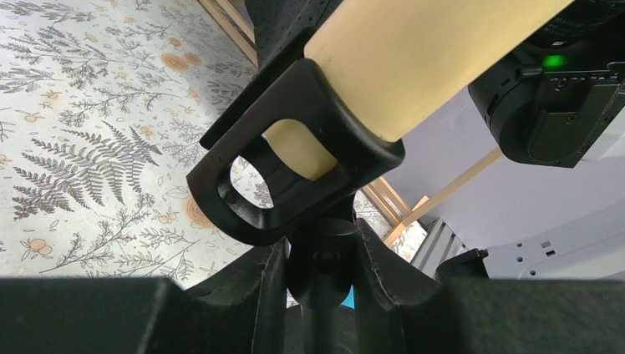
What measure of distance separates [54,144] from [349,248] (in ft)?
1.193

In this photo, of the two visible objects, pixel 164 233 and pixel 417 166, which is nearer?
pixel 164 233

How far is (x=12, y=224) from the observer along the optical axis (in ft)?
0.978

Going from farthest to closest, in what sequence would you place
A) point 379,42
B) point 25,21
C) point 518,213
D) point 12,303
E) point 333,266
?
point 518,213, point 25,21, point 333,266, point 379,42, point 12,303

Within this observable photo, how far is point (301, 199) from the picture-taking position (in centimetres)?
8.9

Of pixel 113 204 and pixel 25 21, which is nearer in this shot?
pixel 113 204

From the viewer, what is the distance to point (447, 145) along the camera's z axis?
67.5 centimetres

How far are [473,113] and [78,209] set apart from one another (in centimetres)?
60.0

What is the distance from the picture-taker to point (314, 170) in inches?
3.39

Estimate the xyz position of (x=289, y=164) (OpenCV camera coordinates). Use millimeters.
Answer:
(-5, -3, 88)

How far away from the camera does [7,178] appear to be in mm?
317

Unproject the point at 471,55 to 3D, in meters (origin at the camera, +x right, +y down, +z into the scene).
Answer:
(0.033, -0.025, 0.073)

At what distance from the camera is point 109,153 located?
0.389m

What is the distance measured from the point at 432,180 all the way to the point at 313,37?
68.1 centimetres

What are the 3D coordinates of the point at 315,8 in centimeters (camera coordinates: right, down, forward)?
(0.4, -18.9, 40.1)

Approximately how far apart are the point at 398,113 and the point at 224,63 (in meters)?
0.605

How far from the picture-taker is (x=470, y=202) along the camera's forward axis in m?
0.700

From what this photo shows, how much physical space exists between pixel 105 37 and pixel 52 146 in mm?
212

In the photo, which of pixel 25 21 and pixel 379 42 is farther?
pixel 25 21

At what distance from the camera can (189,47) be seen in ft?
1.955

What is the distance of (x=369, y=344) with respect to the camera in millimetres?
82

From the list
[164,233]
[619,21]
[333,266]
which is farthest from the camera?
[164,233]

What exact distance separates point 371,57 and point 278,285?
6.0 cm
